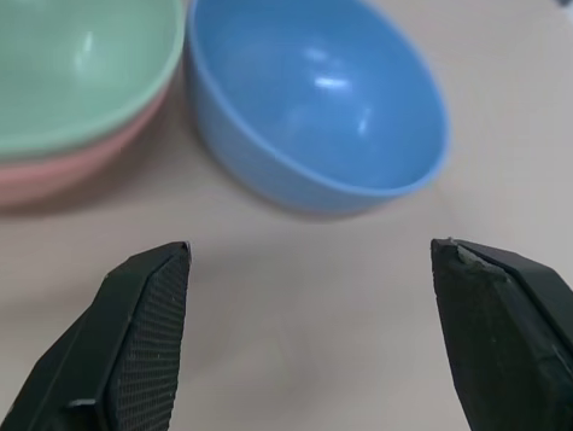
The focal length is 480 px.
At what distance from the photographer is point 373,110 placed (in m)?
0.270

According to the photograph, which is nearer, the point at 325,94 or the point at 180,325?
the point at 180,325

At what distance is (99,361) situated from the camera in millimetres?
62

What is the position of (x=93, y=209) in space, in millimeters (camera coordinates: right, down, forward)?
(-78, -3, 190)

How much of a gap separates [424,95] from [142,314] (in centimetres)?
22.7

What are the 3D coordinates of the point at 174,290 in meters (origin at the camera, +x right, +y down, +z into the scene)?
(-0.021, 0.014, 0.090)

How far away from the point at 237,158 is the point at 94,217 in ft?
0.204

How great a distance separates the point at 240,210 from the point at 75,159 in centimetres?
9.0

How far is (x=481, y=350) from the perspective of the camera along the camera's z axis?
78mm

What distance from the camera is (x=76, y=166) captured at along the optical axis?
0.500 ft

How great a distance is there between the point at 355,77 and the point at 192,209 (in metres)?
0.129

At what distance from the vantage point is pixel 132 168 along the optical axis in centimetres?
20.7

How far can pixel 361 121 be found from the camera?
0.271m

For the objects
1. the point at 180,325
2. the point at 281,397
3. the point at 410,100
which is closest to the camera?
the point at 180,325

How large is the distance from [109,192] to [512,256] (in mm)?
161

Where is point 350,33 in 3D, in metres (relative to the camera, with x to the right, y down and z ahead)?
(0.036, -0.104, 0.271)

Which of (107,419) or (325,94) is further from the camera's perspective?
(325,94)

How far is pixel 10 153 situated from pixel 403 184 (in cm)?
17.0

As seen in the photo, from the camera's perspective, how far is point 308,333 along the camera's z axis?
0.206 m

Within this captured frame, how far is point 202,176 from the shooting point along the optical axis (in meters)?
0.224

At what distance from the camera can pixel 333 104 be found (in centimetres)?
27.3

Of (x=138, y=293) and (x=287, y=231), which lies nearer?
(x=138, y=293)

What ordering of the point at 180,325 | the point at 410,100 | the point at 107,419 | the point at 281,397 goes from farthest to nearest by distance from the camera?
the point at 410,100
the point at 281,397
the point at 180,325
the point at 107,419
